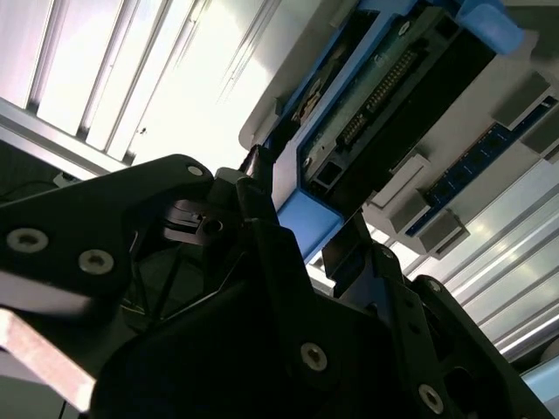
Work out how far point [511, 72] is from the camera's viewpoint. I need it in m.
0.240 metres.
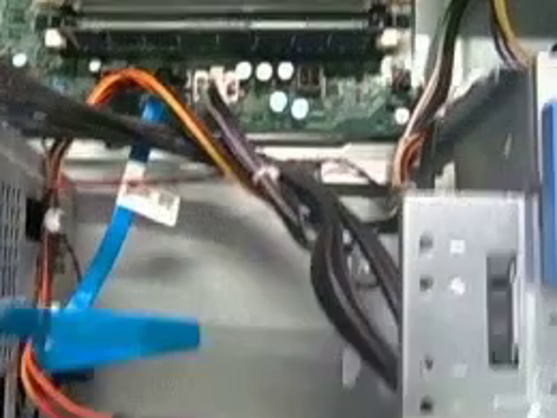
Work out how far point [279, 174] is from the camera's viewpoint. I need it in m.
0.319 metres.
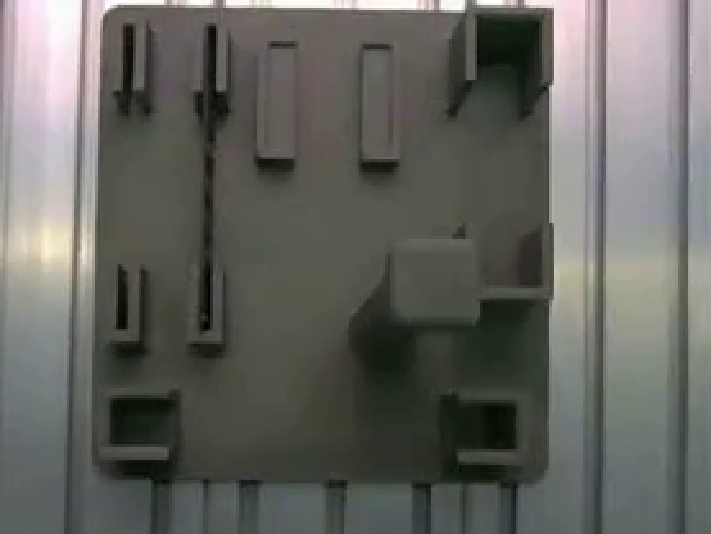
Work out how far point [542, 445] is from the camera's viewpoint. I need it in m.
0.468 metres.
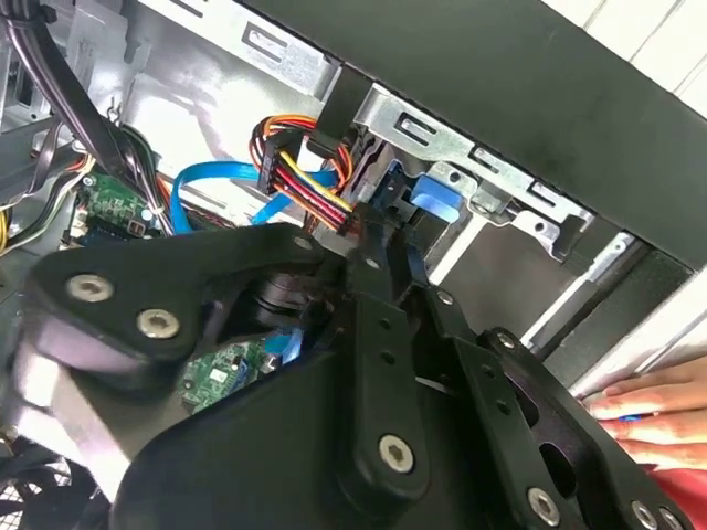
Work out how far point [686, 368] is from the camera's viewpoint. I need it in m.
0.378 metres.
